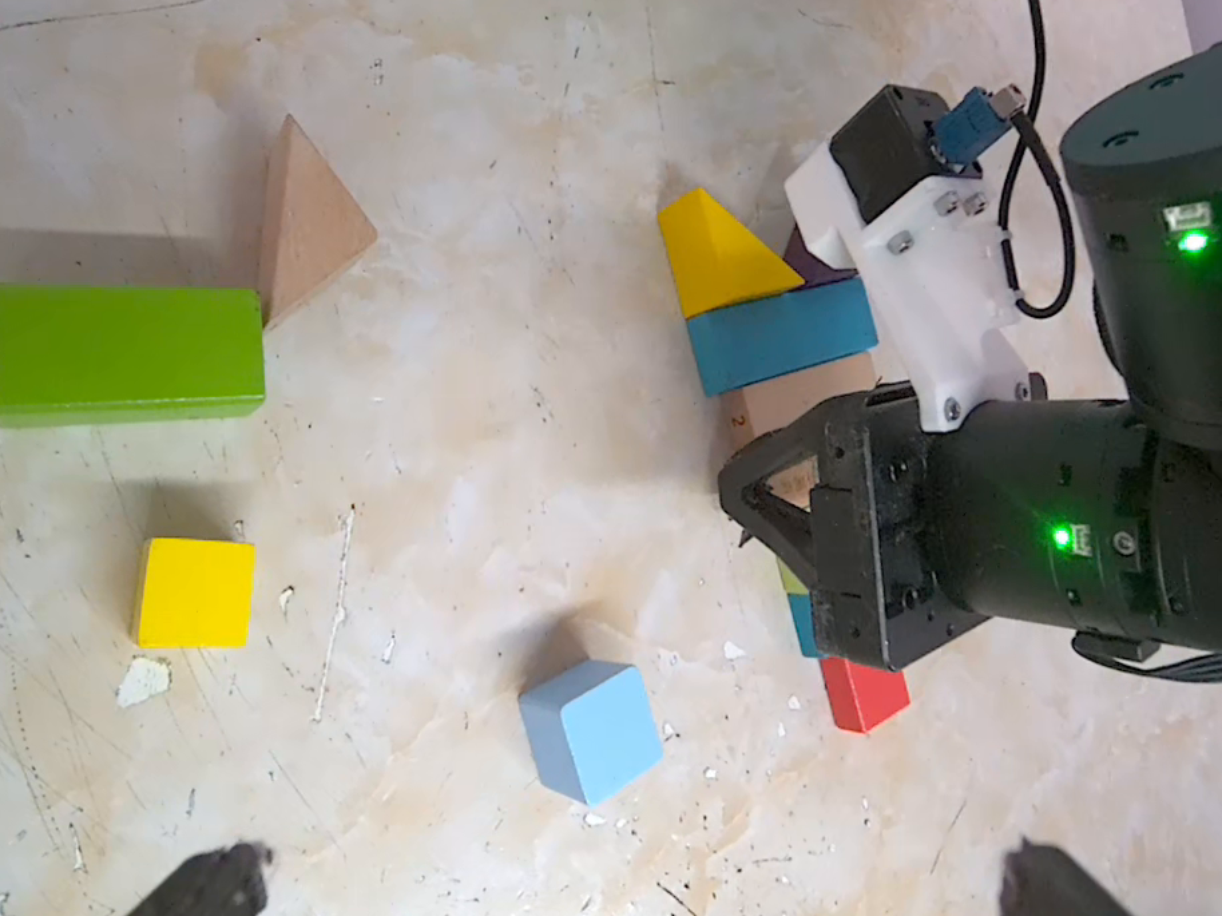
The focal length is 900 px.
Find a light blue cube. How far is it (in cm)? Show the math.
Pixel: (591, 726)
Opposite edges: (532, 753), (651, 713)
Size in the image = √((651 - 532)² + (753 - 713)²) = 126 px
Real size ≈ 3.9 cm
Distance from the camera = focal length · real size / size in the image = 900 · 3.9 / 126 = 27.9 cm
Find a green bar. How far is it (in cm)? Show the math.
Pixel: (91, 353)
Opposite edges: (127, 288), (127, 421)
Size in the image = 421 - 288 = 133 px
Real size ≈ 3.1 cm
Distance from the camera = focal length · real size / size in the image = 900 · 3.1 / 133 = 21.0 cm
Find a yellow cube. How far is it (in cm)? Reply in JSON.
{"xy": [198, 577], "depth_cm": 22.5}
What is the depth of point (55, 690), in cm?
22.6
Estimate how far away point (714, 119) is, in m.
0.378
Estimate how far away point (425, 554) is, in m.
0.283
